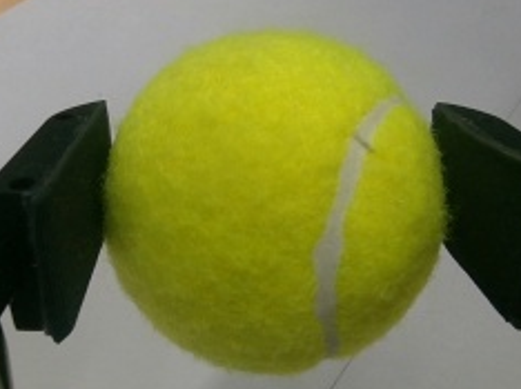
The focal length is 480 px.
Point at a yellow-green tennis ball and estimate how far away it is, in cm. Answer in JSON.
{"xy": [274, 194], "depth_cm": 8.1}
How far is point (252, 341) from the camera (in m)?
0.089
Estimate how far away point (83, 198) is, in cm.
9.3
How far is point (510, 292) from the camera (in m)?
0.084
